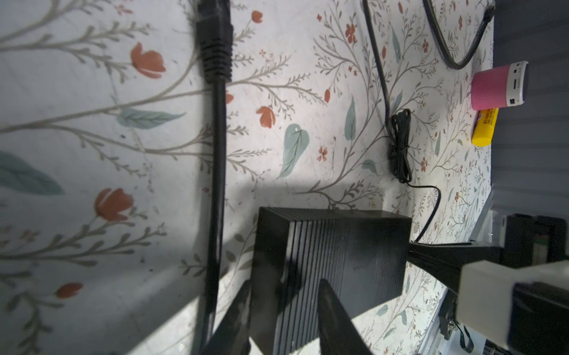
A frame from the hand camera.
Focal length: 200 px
**Question:** Would the spot at pixel (x=449, y=172) be more than 10 cm from the camera in this shot? True or false?
**Answer:** true

**Question:** How far into the scene is the spot at pixel (x=256, y=62), counting from the camera? A rough figure will do.
**Answer:** 11 cm

**Question:** Distance from the spot at pixel (x=256, y=62) to the spot at pixel (x=343, y=272)? A rough figure will do.
**Answer:** 12 cm

**Question:** What is the direct line distance between the spot at pixel (x=110, y=179) and the spot at pixel (x=478, y=25)? A rough figure will do.
**Answer:** 52 cm

**Question:** I need the actual distance from the spot at pixel (x=254, y=251) to the spot at pixel (x=449, y=172), not the on-screen one. A rough figure will do.
**Answer:** 34 cm

**Question:** Depth estimate for the spot at pixel (x=110, y=179), please. A rough figure will do.
**Answer:** 7 cm

